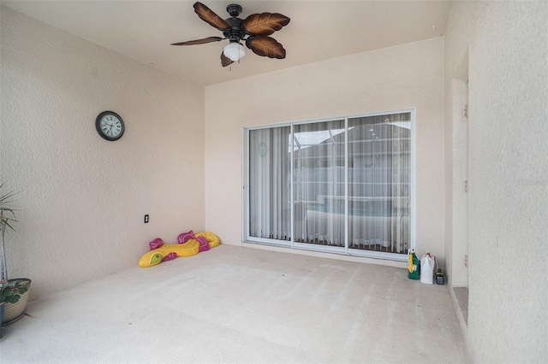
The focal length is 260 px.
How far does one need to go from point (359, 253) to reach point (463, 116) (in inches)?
83.5

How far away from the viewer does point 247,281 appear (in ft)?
9.87

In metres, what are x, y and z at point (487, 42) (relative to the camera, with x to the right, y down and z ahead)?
(1.14, -0.75, 1.39)

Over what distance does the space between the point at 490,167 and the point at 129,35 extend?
364 cm

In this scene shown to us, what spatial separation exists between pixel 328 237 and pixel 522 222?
10.1 ft

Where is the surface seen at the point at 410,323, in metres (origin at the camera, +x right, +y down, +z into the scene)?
(1.10, 1.14, 2.10)

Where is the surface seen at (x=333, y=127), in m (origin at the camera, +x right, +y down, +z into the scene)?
(0.89, -0.81, 3.89)

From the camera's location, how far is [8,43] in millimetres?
2490

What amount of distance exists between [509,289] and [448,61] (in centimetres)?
262

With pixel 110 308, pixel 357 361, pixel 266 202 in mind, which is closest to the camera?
pixel 357 361

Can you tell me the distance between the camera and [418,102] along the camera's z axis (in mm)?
3283

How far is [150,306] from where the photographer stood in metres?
2.43

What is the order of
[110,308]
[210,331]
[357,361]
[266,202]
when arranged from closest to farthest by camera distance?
[357,361] → [210,331] → [110,308] → [266,202]

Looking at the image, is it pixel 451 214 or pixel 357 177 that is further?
pixel 357 177

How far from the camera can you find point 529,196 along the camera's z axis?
926mm

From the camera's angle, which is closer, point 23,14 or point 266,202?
point 23,14

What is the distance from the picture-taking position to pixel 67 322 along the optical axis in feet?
7.16

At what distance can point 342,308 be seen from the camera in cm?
235

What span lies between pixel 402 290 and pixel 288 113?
284 cm

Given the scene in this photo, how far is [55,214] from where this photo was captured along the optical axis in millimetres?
2836

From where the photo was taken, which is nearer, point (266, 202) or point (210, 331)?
point (210, 331)

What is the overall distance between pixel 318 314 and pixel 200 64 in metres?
3.59

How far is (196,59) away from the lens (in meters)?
3.66
